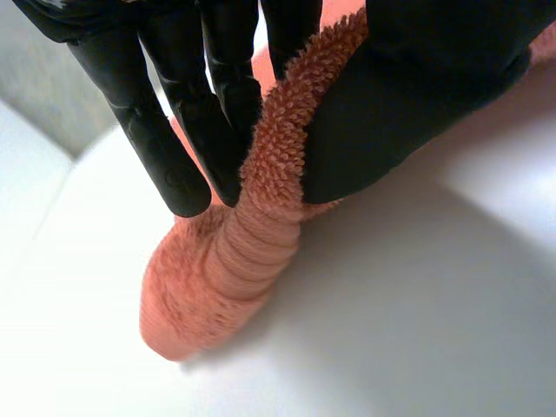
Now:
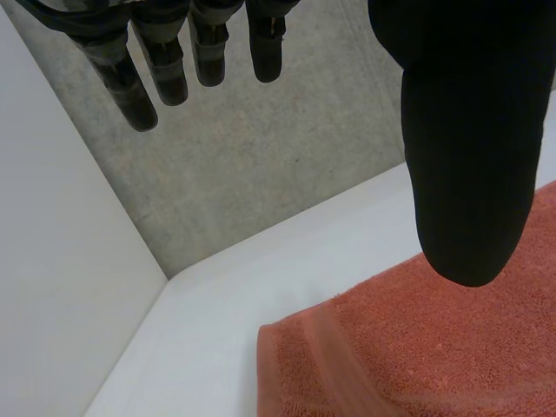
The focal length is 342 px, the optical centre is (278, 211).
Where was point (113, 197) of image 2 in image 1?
out of view
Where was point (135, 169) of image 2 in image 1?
out of view
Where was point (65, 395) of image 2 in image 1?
out of view
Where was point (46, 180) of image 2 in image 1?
out of view
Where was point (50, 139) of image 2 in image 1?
out of view
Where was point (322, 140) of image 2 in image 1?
out of view
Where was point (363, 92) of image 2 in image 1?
out of view
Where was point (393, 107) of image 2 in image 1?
out of view
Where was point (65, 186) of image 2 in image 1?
out of view
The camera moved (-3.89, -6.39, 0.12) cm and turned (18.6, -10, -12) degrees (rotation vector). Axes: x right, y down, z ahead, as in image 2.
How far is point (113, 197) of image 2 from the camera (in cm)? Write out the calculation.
Same point in image 1: out of view, so can't triangulate
Depth ≈ 66.2 cm
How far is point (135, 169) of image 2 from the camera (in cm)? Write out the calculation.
Same point in image 1: out of view, so can't triangulate
Depth ≈ 68.0 cm
